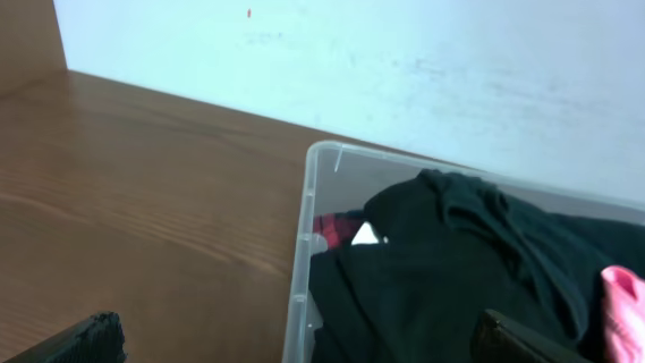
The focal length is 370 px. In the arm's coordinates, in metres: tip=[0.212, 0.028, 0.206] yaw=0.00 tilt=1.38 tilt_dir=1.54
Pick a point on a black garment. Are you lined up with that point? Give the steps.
Black garment: pixel (481, 254)
Going straight down, the gripper lands: below the picture
Error right in the picture ~ 0.140 m
Error up in the picture ~ 0.116 m
Picture right, in the arm's axes = (cos(yaw), sin(yaw)) = (cos(0.00), sin(0.00)) = (1.000, 0.000)
Picture up, in the arm's axes = (-sin(yaw), cos(yaw)) = (0.000, 1.000)
Move = error right * picture right + error up * picture up = 0.140 * (1.000, 0.000) + 0.116 * (0.000, 1.000) = (0.140, 0.116) m
Target = tip + move = (0.212, 0.028) + (0.140, 0.116) = (0.352, 0.144) m
Distance to move = sqrt(0.140**2 + 0.116**2) = 0.182 m
Lined up (within 0.02 m)? 0.182 >= 0.02, so no
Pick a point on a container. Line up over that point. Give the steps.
Container: pixel (351, 170)
Going straight down, the gripper lands: below the picture
Error right in the picture ~ 0.077 m
Error up in the picture ~ 0.249 m
Picture right, in the arm's axes = (cos(yaw), sin(yaw)) = (cos(0.00), sin(0.00)) = (1.000, 0.000)
Picture up, in the arm's axes = (-sin(yaw), cos(yaw)) = (0.000, 1.000)
Move = error right * picture right + error up * picture up = 0.077 * (1.000, 0.000) + 0.249 * (0.000, 1.000) = (0.077, 0.249) m
Target = tip + move = (0.212, 0.028) + (0.077, 0.249) = (0.289, 0.277) m
Distance to move = sqrt(0.077**2 + 0.249**2) = 0.261 m
Lined up already (within 0.02 m)? 0.261 >= 0.02, so no
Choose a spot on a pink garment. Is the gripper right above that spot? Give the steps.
Pink garment: pixel (626, 306)
Going straight down, the gripper lands: below the picture
Error right in the picture ~ 0.215 m
Error up in the picture ~ 0.081 m
Picture right, in the arm's axes = (cos(yaw), sin(yaw)) = (cos(0.00), sin(0.00)) = (1.000, 0.000)
Picture up, in the arm's axes = (-sin(yaw), cos(yaw)) = (0.000, 1.000)
Move = error right * picture right + error up * picture up = 0.215 * (1.000, 0.000) + 0.081 * (0.000, 1.000) = (0.215, 0.081) m
Target = tip + move = (0.212, 0.028) + (0.215, 0.081) = (0.427, 0.109) m
Distance to move = sqrt(0.215**2 + 0.081**2) = 0.230 m
Lined up (within 0.02 m)? 0.230 >= 0.02, so no
